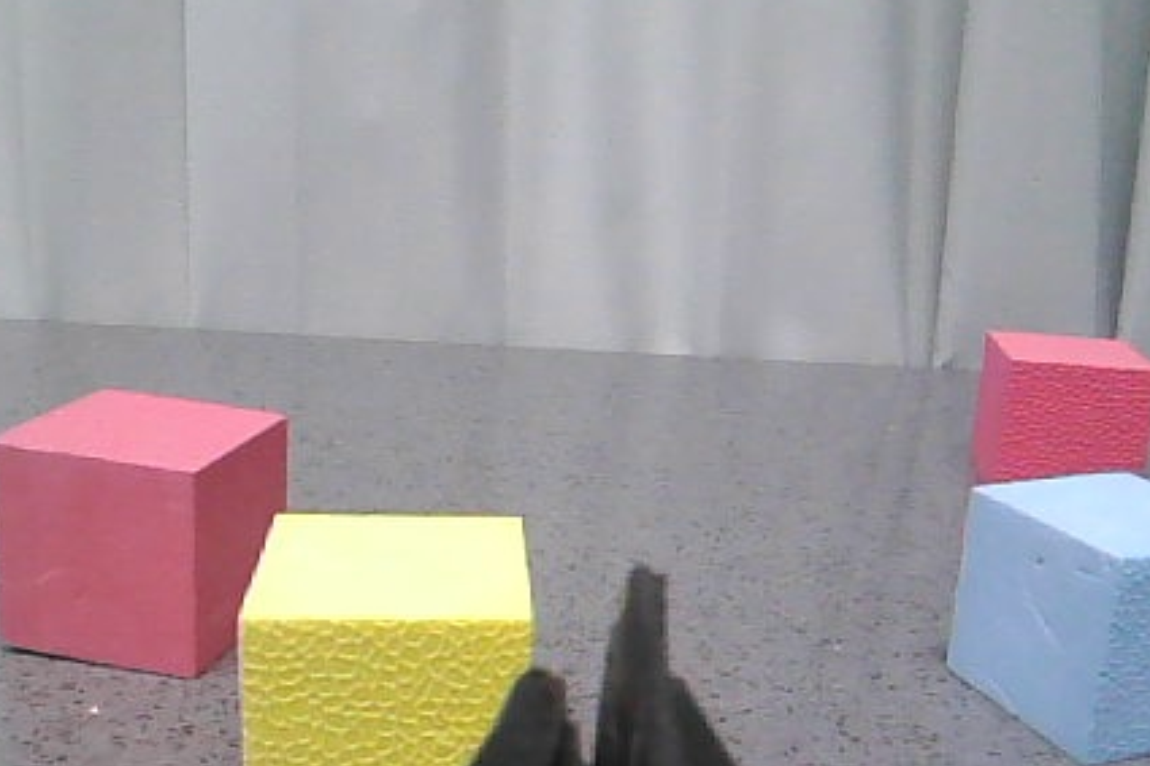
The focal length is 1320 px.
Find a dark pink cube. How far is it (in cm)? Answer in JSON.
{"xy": [133, 499], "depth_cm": 35.5}
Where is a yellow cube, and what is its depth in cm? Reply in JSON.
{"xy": [385, 623], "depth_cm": 27.1}
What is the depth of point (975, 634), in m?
0.39
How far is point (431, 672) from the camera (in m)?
0.28
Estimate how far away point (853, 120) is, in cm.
75.6
